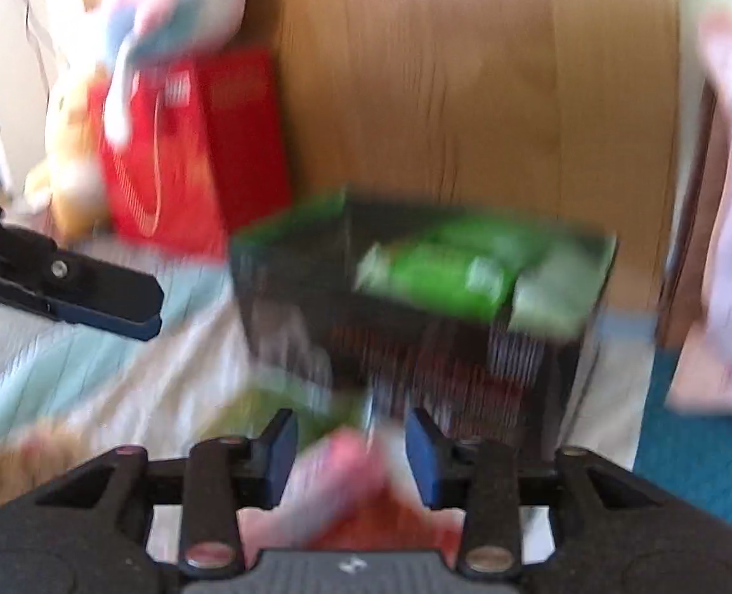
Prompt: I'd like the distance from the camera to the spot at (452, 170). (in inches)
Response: 15.6 inches

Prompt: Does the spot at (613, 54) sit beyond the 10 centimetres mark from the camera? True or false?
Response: true

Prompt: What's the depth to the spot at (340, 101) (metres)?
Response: 0.415 metres

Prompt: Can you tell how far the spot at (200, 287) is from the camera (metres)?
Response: 0.391 metres

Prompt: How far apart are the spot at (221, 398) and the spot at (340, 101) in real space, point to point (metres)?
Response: 0.290 metres

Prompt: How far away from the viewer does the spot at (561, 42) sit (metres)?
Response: 0.278 metres

